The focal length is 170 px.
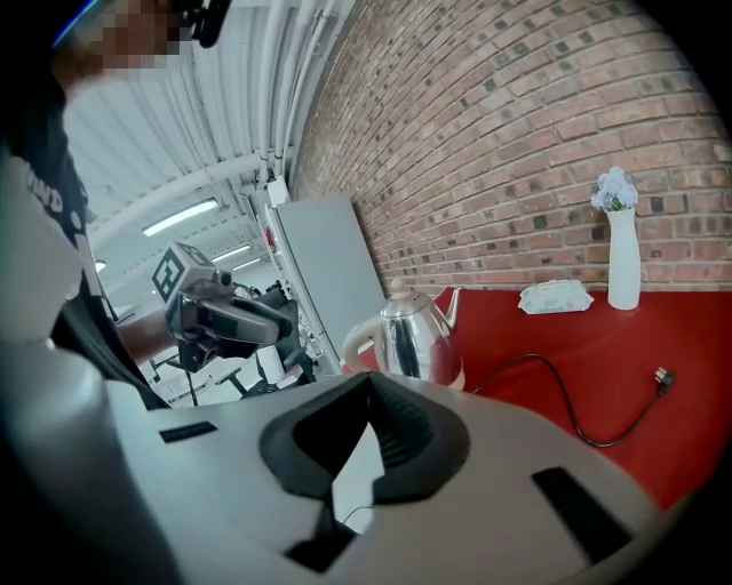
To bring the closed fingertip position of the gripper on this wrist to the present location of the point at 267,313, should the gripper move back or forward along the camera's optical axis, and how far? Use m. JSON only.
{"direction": "forward", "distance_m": 0.112}

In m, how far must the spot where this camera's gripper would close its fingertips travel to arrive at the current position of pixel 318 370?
1.950

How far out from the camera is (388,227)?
40.36 inches

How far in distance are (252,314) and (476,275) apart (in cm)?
77.8

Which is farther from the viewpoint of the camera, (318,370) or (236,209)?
(236,209)

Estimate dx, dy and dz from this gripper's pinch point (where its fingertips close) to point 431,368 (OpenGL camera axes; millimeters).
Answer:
(117, -84, -165)

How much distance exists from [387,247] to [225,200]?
132.09 inches

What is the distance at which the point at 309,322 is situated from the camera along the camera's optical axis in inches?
41.71

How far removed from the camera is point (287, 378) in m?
0.964

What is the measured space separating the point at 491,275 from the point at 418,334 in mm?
546

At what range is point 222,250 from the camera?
3.773 metres

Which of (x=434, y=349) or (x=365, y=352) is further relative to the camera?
(x=365, y=352)

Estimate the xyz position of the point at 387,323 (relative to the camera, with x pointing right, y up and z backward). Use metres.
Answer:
(0.033, -0.059, -0.287)

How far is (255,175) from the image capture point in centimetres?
224.8

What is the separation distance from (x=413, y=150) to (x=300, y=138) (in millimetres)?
1738

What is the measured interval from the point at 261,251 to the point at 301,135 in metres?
3.578

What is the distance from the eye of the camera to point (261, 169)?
5.699 ft

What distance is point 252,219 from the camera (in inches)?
125.96

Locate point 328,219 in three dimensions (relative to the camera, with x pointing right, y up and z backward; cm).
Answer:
(-25.3, 45.3, -107.2)

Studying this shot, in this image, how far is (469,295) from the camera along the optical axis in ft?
2.155

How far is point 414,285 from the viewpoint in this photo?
1.039m

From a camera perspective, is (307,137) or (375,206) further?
(307,137)

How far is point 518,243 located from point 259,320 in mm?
731

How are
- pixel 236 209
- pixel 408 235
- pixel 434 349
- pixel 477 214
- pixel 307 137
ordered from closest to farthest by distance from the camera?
1. pixel 434 349
2. pixel 477 214
3. pixel 408 235
4. pixel 307 137
5. pixel 236 209

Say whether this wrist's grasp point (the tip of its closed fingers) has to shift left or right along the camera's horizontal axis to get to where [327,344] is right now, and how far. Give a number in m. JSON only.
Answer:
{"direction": "left", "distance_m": 0.251}

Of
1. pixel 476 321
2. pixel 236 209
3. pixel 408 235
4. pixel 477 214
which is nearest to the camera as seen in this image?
pixel 476 321

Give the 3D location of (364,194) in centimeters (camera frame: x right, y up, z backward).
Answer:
(-2.1, 63.6, -107.9)
